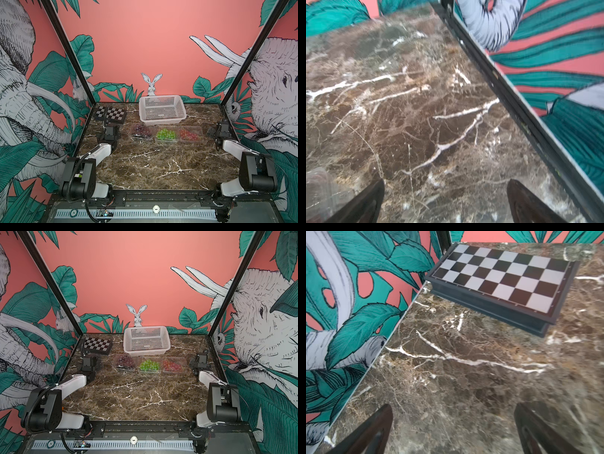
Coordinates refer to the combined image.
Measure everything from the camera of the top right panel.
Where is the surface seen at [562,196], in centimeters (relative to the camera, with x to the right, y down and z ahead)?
(14.2, 10.5, 17.7)

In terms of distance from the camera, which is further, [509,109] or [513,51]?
[513,51]

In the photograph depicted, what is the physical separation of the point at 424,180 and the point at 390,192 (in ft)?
0.15

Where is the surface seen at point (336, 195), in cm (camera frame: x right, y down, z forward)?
(-15.1, 10.1, 14.4)

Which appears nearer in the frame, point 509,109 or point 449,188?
point 449,188

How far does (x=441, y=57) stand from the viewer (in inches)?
9.94

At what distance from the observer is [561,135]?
24.9 cm

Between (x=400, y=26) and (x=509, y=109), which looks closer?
(x=509, y=109)

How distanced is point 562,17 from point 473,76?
139 mm

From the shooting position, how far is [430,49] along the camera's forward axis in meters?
0.26

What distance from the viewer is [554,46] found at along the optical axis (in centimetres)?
20.9

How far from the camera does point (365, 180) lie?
0.15 metres

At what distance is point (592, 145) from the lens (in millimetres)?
214

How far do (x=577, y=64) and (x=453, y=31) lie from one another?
22.6 centimetres

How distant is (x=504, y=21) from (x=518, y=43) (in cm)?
5.2

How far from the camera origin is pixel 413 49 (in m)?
0.25

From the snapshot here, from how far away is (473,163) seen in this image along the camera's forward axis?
0.18 meters

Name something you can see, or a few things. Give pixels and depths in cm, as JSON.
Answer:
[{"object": "red-grape container", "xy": [306, 190], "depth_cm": 14.1}]
